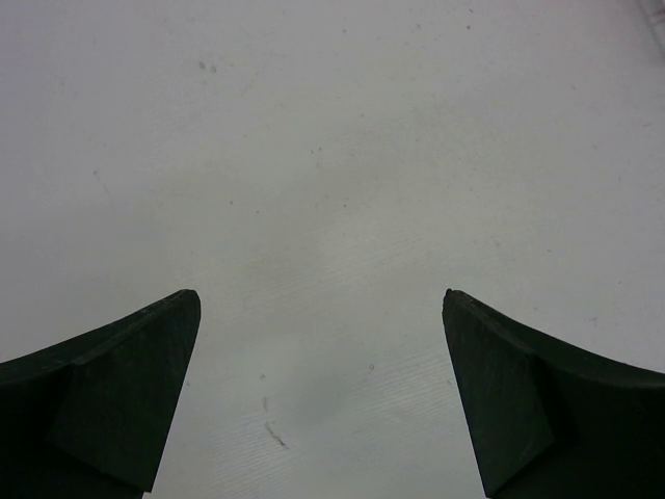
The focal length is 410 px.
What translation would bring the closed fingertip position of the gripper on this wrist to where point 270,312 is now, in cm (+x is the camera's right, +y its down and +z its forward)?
(-4.9, 3.2, 19.5)

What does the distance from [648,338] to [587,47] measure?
292 mm

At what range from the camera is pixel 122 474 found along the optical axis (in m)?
0.10

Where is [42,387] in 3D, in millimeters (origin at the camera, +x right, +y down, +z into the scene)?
(-52, 23, 71)

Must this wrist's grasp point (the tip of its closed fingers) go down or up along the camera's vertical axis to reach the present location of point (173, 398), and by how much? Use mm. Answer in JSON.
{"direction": "down", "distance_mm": 29}

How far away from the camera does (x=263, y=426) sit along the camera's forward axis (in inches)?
12.94

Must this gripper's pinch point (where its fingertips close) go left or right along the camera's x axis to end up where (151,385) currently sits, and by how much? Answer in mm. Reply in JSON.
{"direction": "left", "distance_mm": 46}

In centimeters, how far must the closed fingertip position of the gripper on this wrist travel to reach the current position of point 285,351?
20.4

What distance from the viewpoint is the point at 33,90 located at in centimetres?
36.2

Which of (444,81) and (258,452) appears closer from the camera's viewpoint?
(258,452)

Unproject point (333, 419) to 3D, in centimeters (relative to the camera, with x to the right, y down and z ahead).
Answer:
(-0.2, 13.5, 33.3)

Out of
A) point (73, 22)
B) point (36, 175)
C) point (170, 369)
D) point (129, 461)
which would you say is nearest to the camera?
point (129, 461)

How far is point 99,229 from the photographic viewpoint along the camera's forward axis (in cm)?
34.6

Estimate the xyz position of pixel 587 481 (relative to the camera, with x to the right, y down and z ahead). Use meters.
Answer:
(0.044, 0.039, 0.069)

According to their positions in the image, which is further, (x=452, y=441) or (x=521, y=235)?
(x=521, y=235)

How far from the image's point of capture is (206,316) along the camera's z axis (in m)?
0.34

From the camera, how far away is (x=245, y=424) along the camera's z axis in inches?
12.92

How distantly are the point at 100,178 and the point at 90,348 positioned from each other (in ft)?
1.03

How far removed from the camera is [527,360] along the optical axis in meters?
0.09

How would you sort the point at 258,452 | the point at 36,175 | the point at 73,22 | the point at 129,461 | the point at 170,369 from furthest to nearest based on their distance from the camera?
the point at 73,22
the point at 36,175
the point at 258,452
the point at 170,369
the point at 129,461

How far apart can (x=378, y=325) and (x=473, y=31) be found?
12.06 inches

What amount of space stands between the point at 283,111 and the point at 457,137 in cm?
16.5

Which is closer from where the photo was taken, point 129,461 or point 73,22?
point 129,461

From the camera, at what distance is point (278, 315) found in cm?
34.4

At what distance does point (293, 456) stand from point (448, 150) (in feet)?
0.99

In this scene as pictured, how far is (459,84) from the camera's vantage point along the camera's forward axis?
0.39 metres

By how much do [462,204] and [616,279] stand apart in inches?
6.23
